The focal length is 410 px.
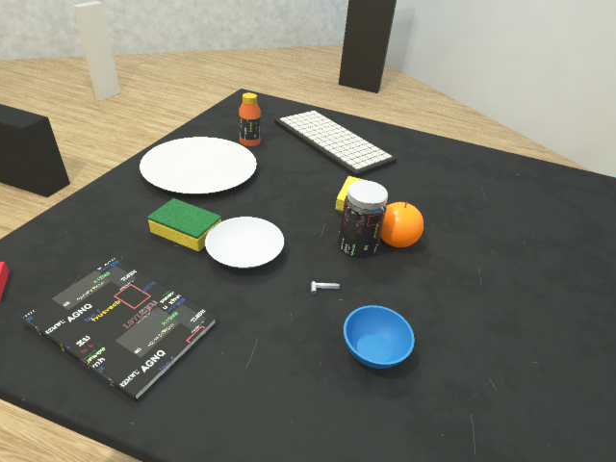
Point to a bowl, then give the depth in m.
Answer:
[378, 336], 0.539 m

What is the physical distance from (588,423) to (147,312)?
0.558 m

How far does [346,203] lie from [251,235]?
170 mm

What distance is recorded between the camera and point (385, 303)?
0.591m

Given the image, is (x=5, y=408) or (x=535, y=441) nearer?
(x=535, y=441)

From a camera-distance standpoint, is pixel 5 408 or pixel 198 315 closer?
pixel 198 315

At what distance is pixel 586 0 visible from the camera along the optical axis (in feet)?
7.010

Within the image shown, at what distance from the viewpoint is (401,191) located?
0.837 meters

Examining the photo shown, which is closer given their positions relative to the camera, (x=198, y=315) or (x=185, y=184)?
(x=198, y=315)

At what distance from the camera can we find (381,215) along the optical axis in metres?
0.615

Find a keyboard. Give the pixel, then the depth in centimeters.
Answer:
(336, 142), 94.8 centimeters

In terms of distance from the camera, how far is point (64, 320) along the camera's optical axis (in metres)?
0.515

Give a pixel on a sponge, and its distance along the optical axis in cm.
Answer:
(183, 223), 64.7 cm

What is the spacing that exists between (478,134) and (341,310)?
241.0cm

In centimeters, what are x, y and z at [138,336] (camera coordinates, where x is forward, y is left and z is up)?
(50.5, 20.6, -12.8)

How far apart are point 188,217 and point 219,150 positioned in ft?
0.890

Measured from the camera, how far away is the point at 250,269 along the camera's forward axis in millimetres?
626

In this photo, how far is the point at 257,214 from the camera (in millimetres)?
735

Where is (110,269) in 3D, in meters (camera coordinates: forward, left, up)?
(0.586, 0.277, -0.055)

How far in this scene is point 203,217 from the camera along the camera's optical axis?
664 mm
